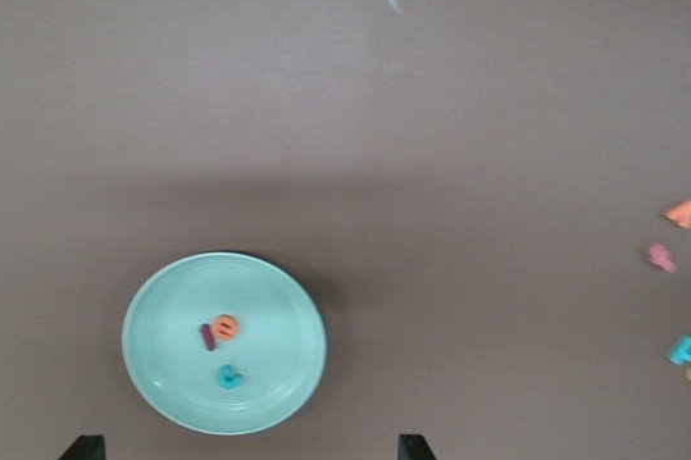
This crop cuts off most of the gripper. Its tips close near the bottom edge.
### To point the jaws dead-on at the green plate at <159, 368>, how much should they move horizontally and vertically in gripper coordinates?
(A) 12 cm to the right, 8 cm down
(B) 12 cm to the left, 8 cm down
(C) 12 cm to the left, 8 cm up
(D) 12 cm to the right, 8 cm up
B

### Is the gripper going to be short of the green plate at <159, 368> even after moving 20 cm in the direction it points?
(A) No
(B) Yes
B

